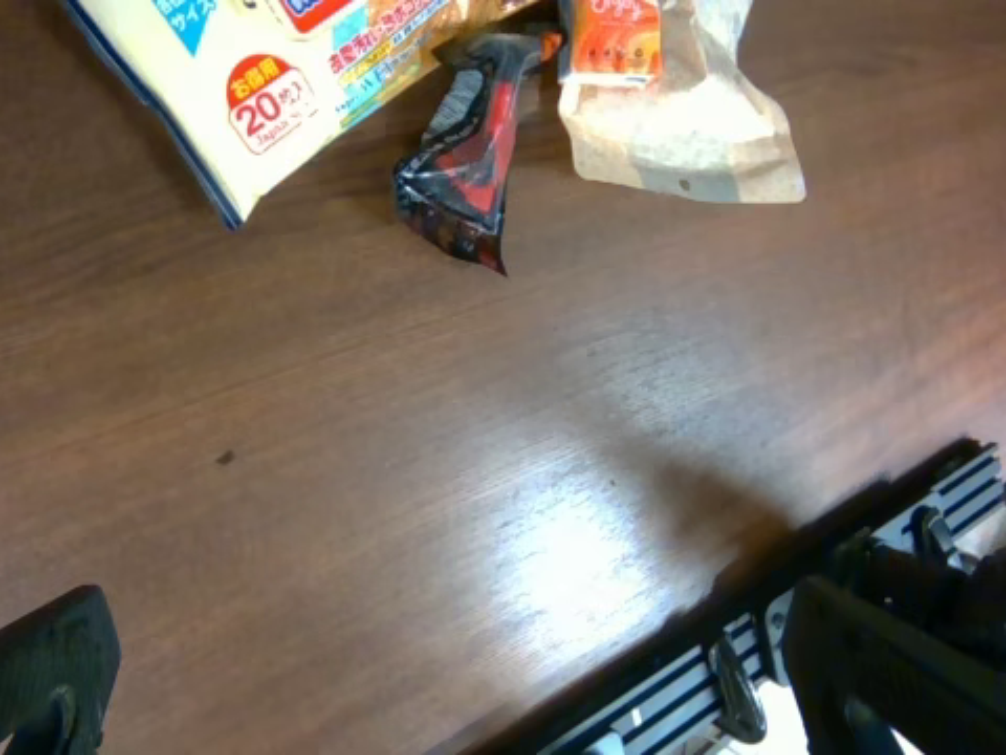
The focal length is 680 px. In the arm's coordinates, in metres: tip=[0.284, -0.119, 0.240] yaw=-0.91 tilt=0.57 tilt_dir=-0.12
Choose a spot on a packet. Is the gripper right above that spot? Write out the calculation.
Packet: at (684, 137)
Where the gripper would land: (232, 417)
Gap right in the picture: about 0.245 m
Gap up in the picture: about 0.155 m
Picture right, in the arm's axes = (cos(yaw), sin(yaw)) = (cos(-0.91), sin(-0.91)) = (0.614, -0.790)
Picture up, in the arm's axes = (-sin(yaw), cos(yaw)) = (0.790, 0.614)
Move = gap right * picture right + gap up * picture up = 0.245 * (0.614, -0.790) + 0.155 * (0.790, 0.614) = (0.273, -0.098) m
Target = tip + move = (0.284, -0.119) + (0.273, -0.098) = (0.557, -0.217) m
Length of the move = sqrt(0.273^2 + (-0.098)^2) = 0.290 m
Lined up (within 0.02 m)? 0.290 >= 0.02, so no
